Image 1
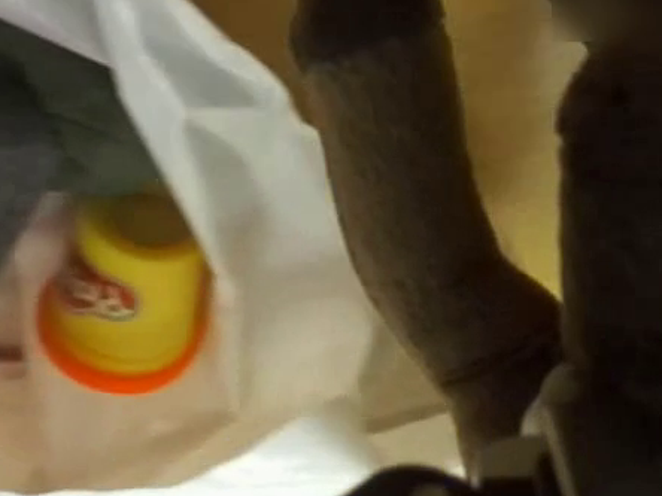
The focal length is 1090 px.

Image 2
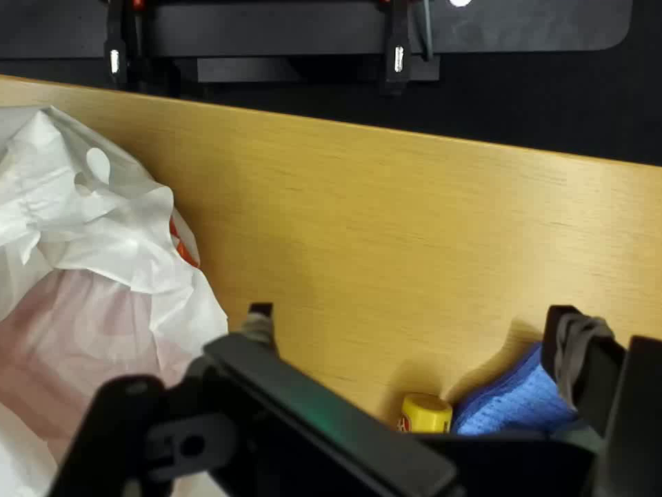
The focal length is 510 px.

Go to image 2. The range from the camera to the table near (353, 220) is 15.6 inches.
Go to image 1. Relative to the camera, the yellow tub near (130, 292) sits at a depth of 13.2 inches.
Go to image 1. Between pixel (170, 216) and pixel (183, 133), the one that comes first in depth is pixel (183, 133).
